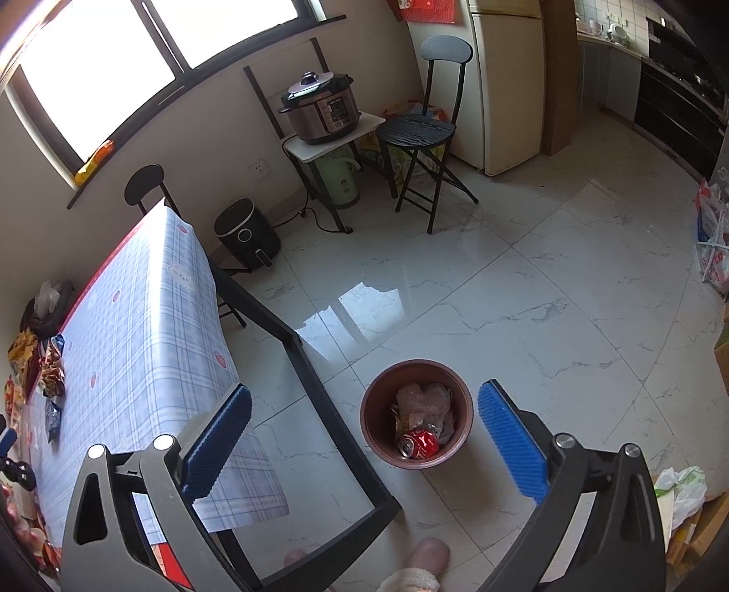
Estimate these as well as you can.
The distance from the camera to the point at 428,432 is 66.8cm.
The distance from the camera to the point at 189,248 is 45.8cm.
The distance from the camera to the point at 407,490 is 70.2cm.
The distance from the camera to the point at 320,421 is 88.1cm.
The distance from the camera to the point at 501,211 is 110.7cm.
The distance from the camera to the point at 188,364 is 27.4cm.
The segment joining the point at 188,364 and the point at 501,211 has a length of 126.7cm.
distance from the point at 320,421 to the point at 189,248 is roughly 68.7cm
